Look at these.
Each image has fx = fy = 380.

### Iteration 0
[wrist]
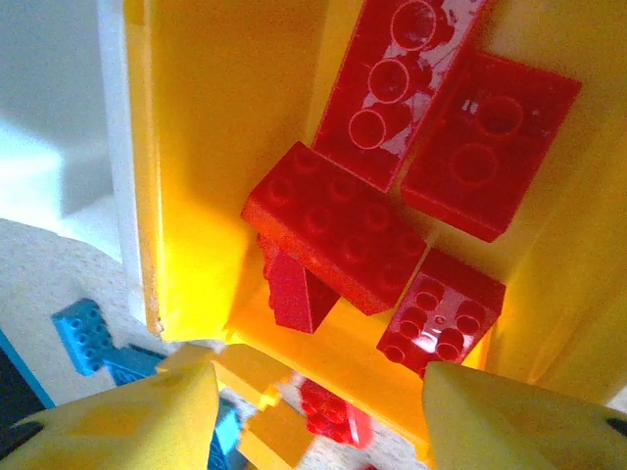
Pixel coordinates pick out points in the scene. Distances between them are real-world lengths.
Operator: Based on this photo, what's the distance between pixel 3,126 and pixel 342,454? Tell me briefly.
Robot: Around 26.9 cm.

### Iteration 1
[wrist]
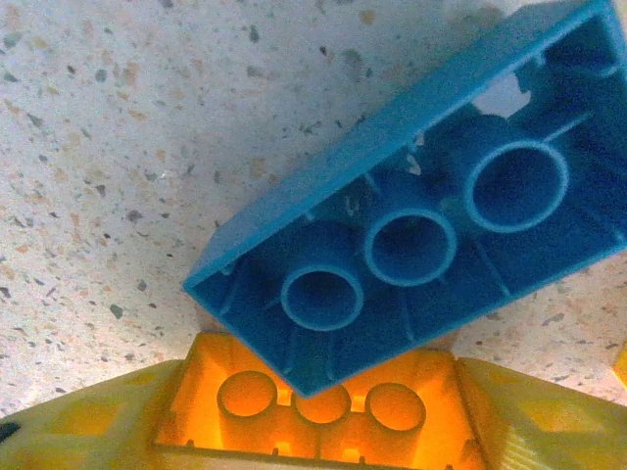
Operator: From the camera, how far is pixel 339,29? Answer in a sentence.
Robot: It's 6.2 cm away.
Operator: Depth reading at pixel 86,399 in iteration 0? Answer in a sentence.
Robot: It's about 7.0 cm away.
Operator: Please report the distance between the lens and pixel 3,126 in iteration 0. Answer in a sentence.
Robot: The camera is 18.5 cm from pixel 3,126 in iteration 0.

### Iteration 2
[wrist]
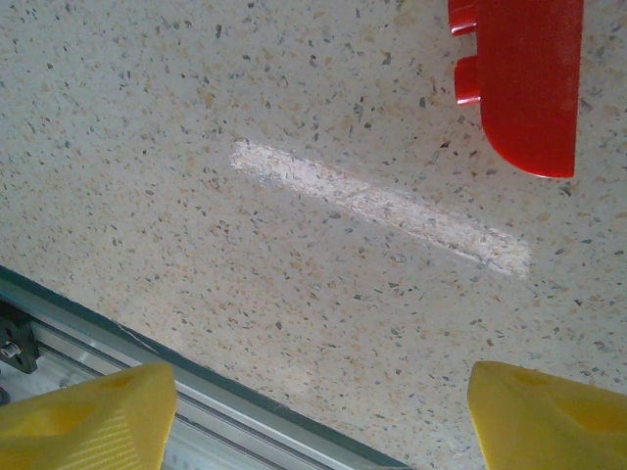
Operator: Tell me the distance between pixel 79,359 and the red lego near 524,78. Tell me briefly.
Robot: Roughly 33.5 cm in a straight line.
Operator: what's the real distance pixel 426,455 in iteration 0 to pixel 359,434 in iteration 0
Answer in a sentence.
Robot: I get 7.4 cm.

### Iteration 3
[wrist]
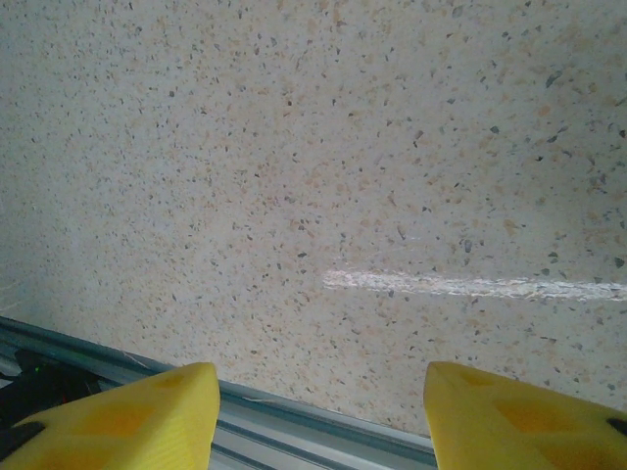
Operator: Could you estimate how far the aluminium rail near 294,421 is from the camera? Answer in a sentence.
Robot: That's 25.3 cm.
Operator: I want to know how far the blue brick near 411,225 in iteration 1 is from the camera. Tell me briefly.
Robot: 6.2 cm.
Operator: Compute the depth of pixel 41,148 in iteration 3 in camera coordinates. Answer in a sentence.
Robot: I'd say 30.0 cm.
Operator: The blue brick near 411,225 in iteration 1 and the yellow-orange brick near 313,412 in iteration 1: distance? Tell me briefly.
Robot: approx 4.4 cm
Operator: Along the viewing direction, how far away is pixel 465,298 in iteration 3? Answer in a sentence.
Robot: It's about 15.4 cm away.
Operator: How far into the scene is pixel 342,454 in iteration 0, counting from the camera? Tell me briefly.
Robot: Approximately 25.1 cm.
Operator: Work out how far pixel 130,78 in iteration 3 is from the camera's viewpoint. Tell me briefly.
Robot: Looks like 21.6 cm.
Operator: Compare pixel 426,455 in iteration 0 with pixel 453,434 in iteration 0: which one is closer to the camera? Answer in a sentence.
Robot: The closer one is pixel 453,434 in iteration 0.
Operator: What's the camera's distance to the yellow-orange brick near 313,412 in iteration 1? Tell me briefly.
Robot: Looks like 7.8 cm.
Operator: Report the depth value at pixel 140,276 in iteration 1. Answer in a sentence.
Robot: The depth is 8.9 cm.
